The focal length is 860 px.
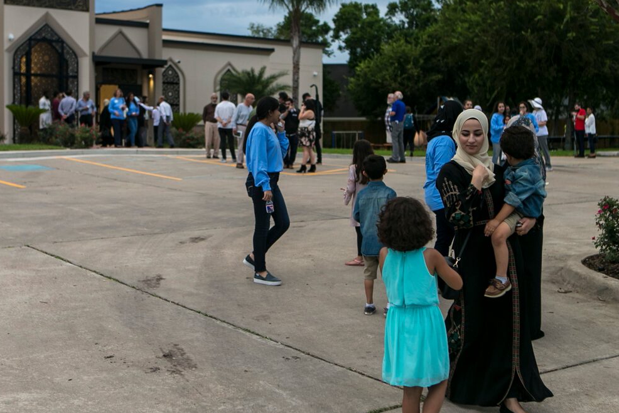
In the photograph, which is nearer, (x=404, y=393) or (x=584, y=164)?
(x=404, y=393)

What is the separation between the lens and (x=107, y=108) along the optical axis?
78.4 ft

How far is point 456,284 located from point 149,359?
221 centimetres

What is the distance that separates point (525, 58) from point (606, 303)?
1154 inches

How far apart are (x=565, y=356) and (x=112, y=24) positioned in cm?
3012

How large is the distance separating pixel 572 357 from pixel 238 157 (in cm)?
1246

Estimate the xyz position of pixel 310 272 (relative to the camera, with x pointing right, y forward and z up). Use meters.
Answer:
(0.01, 8.45, -0.65)

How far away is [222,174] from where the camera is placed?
17.2 metres

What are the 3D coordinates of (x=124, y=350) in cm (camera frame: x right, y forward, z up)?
(-124, 572, -96)

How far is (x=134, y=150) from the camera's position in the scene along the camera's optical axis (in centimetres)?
2280

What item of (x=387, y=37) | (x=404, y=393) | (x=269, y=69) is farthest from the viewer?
(x=387, y=37)

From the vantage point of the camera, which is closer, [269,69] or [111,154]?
[111,154]

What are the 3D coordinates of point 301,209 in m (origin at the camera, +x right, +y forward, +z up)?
(-0.12, 12.71, -0.04)

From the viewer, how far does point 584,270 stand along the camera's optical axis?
8.03m

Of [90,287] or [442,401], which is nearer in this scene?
[442,401]

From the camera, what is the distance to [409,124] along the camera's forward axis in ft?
74.0

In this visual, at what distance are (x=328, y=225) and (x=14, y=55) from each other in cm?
2164

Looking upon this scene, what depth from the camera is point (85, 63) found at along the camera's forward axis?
31.0 m

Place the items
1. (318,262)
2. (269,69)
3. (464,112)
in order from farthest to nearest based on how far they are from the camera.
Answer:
(269,69), (318,262), (464,112)

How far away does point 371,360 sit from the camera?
5702 millimetres

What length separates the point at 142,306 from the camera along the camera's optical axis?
6.88 meters

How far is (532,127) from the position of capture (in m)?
16.5

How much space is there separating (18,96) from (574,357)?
88.5 ft
